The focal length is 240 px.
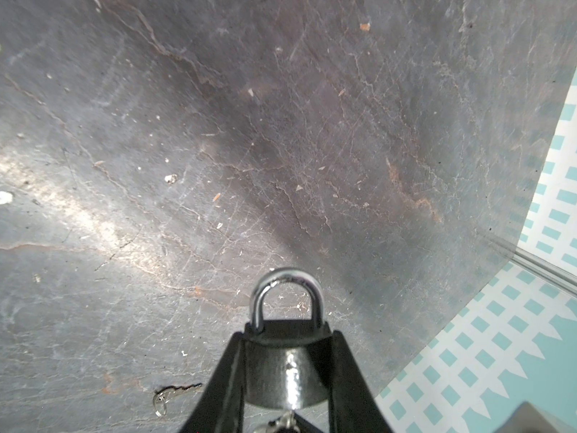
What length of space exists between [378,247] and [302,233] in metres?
0.12

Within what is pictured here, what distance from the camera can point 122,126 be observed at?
12.0cm

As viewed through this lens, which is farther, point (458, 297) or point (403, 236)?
point (458, 297)

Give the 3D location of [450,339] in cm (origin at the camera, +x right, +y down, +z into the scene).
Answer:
(43.5, 30.8, 66.7)

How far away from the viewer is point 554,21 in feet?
0.87

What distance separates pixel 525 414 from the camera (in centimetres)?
11.1

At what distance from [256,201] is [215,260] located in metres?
0.05

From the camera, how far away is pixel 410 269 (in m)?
0.38

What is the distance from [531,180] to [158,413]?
2.209ft

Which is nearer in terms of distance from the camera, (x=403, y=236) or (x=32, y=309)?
(x=32, y=309)

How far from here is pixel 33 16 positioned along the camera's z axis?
9.0cm

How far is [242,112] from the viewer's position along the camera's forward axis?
146mm

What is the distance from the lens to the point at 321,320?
0.09 metres

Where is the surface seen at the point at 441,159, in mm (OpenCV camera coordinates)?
(175, -61, 279)

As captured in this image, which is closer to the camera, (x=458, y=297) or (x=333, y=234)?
(x=333, y=234)

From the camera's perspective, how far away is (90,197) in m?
0.13

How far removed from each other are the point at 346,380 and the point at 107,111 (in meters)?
0.15
